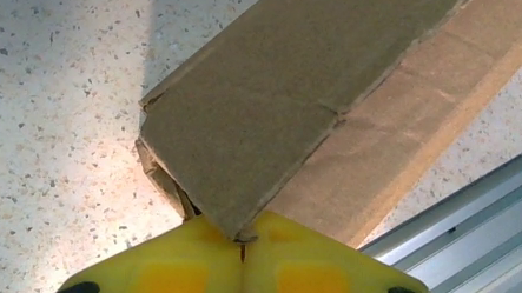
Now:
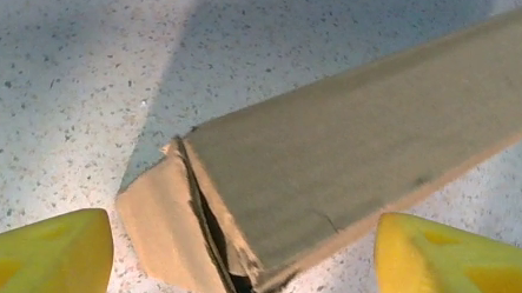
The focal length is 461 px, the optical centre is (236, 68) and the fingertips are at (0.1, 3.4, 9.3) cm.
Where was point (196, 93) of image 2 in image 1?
[216, 5]
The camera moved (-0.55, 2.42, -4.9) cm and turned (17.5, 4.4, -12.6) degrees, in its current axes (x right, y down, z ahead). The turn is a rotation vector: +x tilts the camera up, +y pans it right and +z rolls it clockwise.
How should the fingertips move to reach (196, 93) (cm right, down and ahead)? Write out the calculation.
Match in image 1: (216, 5)
Lens distortion: small
With the camera's turn undone = (216, 5) rotated by (-17.5, -4.4, 12.6) degrees = (179, 139)
Parallax in y = 139 - 93 = 46 px
Pixels from centre = 139 - 68 = 71 px
Depth = (focal length * move down - pixels from centre * move ahead) / parallax = (461 * 2.42 - 71 * (-4.9)) / 46 = (1115.62 - (-347.9)) / 46 = 1463.52 / 46 = 31.8 cm
Right of the camera = (x - centre x) * depth / focal length = (196 - 236) * 31.8 / 461 = -2.8 cm
Down from the camera = (y - centre y) * depth / focal length = (93 - 68) * 31.8 / 461 = 1.7 cm
From the fingertips = (right, down, depth) - fingertips = (-2.8, 1.7, 31.8) - (0.1, 3.4, 9.3) = (-2.9, -1.7, 22.5) cm
Between the fingers? no
